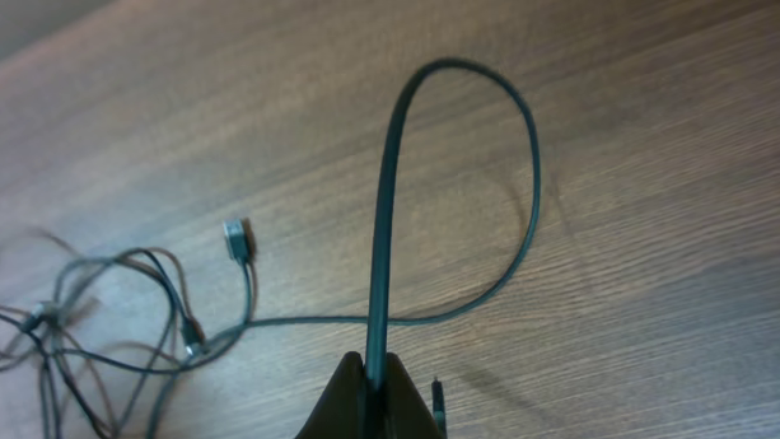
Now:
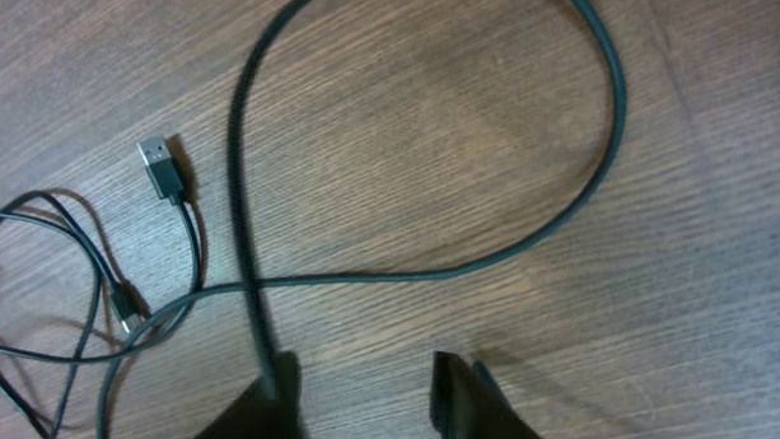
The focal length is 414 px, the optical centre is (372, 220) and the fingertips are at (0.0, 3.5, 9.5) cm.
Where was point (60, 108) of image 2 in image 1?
[169, 194]
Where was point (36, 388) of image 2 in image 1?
[107, 399]
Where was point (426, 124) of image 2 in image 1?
[414, 226]
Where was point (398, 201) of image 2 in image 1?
[393, 274]
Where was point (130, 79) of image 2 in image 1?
[222, 180]
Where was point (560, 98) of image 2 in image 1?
[496, 217]
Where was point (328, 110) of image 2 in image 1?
[352, 212]
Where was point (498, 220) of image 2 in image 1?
[456, 290]
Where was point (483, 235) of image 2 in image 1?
[447, 299]
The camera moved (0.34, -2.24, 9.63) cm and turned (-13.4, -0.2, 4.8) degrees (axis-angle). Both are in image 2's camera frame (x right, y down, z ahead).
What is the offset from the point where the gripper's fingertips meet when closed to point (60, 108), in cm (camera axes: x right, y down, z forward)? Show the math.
In image 1: (169, 194)
Lens distortion: small
With the camera's turn undone = (169, 194) rotated by (13.4, 0.2, -4.8) degrees = (157, 112)
Parallax in x = 157 - 60 = 97 px
Pixels from centre = 157 - 372 = -215 px
Depth = (focal length * move right - pixels from centre * move ahead) / parallax = (414 * 0.34 - (-215) * 9.63) / 97 = (140.76 - (-2070.45)) / 97 = 2211.21 / 97 = 22.8 cm
Right of the camera: about -17.4 cm
Down from the camera: about -6.2 cm
From the fingertips = (right, down, depth) - fingertips = (-17.4, -6.2, 22.8) - (0.0, 3.5, 9.5) = (-17.4, -9.7, 13.3) cm
Between the fingers? no
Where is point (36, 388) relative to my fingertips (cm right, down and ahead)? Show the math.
In image 1: (107, 399)
Lens distortion: small
With the camera's turn undone = (107, 399) rotated by (13.4, 0.2, -4.8) degrees = (139, 312)
Parallax in x = 139 - 36 = 103 px
Pixels from centre = 139 - 372 = -233 px
Depth = (focal length * move right - pixels from centre * move ahead) / parallax = (414 * 0.34 - (-233) * 9.63) / 103 = (140.76 - (-2243.79)) / 103 = 2384.55 / 103 = 23.2 cm
Right of the camera: about -19.1 cm
Down from the camera: about 9.5 cm
From the fingertips = (right, down, depth) - fingertips = (-19.1, 9.5, 23.2) - (0.0, 3.5, 9.5) = (-19.1, 6.0, 13.7) cm
Between the fingers? no
